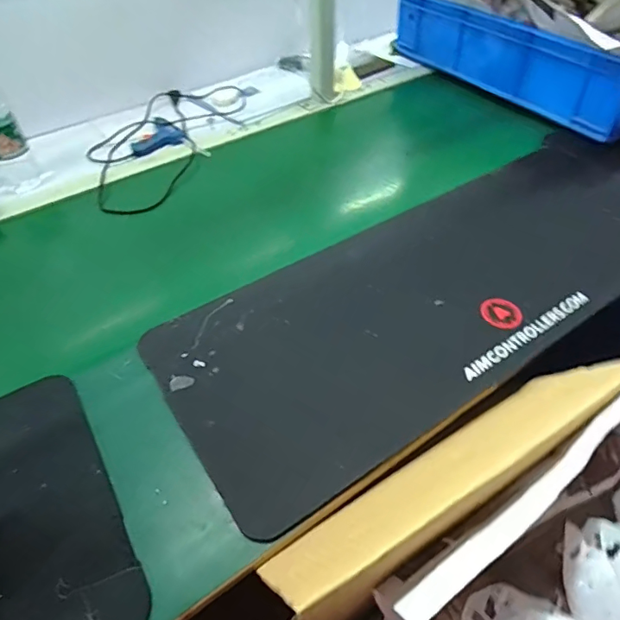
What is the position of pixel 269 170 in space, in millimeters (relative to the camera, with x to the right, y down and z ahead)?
(-84, -292, 1023)

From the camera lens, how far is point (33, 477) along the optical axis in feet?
1.551

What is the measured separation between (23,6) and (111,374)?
754 millimetres

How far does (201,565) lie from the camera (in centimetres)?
42.4

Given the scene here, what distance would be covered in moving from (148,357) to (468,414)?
1.222ft

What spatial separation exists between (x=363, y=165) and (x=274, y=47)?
55.6cm

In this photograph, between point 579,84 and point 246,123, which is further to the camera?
point 246,123

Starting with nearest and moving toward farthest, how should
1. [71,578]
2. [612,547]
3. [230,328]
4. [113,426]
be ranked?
[612,547] < [71,578] < [113,426] < [230,328]

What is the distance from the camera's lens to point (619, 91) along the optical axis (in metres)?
0.839

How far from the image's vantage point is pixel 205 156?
93.6 cm

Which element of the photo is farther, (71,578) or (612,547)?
(71,578)

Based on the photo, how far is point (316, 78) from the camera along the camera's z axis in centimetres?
106.4

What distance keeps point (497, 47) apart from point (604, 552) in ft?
3.334

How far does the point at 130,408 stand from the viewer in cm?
53.3

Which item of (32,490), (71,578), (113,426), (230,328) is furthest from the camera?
(230,328)

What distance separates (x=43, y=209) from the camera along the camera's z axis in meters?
0.829

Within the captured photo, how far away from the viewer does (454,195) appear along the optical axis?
0.772m

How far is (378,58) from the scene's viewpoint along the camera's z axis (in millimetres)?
1292

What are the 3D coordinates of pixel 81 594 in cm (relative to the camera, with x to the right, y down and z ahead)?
(-19.2, 23.9, 41.1)

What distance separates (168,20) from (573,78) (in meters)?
0.947

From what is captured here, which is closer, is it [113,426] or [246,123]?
[113,426]

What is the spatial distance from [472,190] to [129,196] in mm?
583

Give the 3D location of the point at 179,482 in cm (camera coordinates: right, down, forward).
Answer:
(-12.6, 16.6, 47.3)
